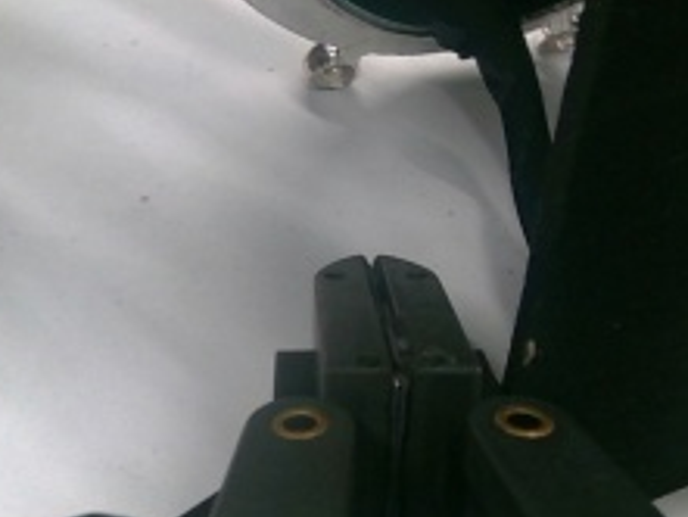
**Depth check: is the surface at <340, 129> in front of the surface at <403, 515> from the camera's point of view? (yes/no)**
no

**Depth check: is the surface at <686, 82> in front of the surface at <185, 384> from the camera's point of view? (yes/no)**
yes

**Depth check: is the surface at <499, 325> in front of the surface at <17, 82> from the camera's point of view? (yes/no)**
yes

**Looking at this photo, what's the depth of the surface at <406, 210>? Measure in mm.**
141 millimetres

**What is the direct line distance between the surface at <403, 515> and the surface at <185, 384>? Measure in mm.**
55 millimetres

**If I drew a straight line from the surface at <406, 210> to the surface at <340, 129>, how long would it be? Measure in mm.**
27 millimetres

